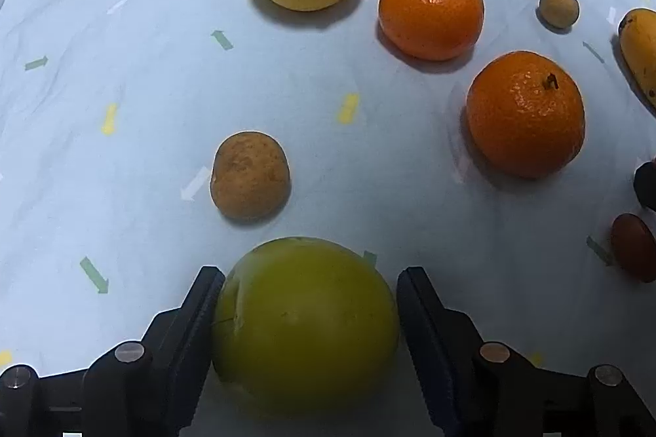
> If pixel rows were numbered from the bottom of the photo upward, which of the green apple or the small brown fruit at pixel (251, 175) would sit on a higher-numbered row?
The small brown fruit.
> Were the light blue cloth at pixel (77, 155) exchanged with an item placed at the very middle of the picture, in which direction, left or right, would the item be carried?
Left.
